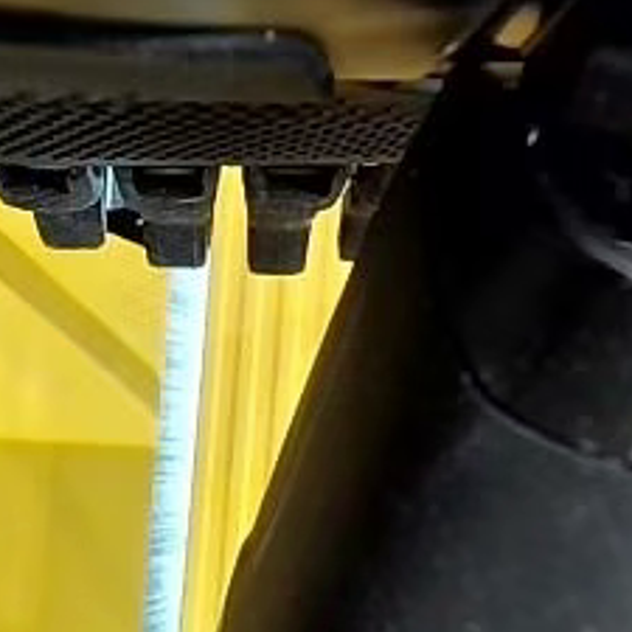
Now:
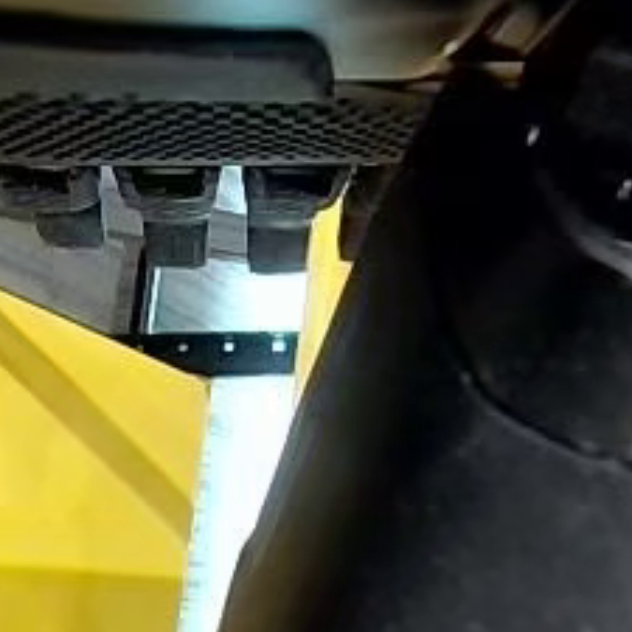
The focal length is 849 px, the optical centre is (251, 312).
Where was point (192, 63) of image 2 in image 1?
on the gripper
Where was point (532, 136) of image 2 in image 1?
on the gripper
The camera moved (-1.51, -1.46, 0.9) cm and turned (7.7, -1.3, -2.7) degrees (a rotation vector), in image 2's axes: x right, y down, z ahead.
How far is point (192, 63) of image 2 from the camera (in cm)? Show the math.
In image 1: it moves with the camera, so can't triangulate
Depth by eye ≈ 6.4 cm
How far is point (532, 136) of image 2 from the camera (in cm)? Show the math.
In image 1: it moves with the camera, so can't triangulate
Depth by eye ≈ 6.1 cm
